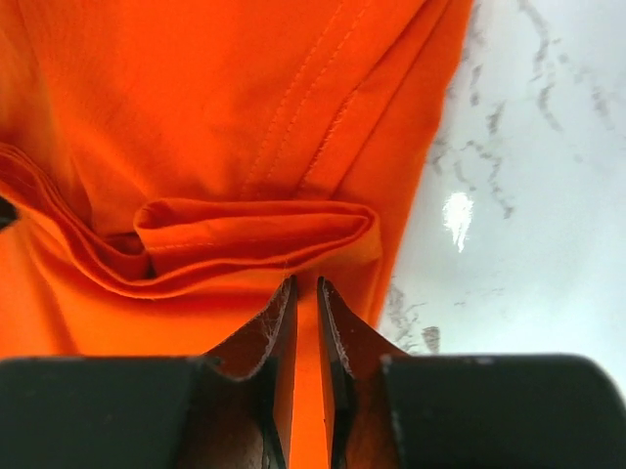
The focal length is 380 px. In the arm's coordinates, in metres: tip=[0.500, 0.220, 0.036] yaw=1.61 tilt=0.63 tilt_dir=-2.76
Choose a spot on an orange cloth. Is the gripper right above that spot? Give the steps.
Orange cloth: at (159, 119)
Spot straight below the gripper: (308, 285)
Offset right in the image ≈ -0.062 m
Offset up in the image ≈ 0.064 m
Image right, in the arm's axes = (cos(yaw), sin(yaw)) = (cos(1.61), sin(1.61)) = (-0.039, 0.999)
Image up, in the arm's axes = (-sin(yaw), cos(yaw)) = (-0.999, -0.039)
Move = offset right × image right + offset up × image up = -0.062 × (-0.039, 0.999) + 0.064 × (-0.999, -0.039) = (-0.062, -0.064) m
New position = tip + move = (0.500, 0.220) + (-0.062, -0.064) = (0.438, 0.156) m
Length of the move = √((-0.062)² + (-0.064)²) = 0.089 m
Lined up (within 0.02 m)? 0.089 ≥ 0.02, so no
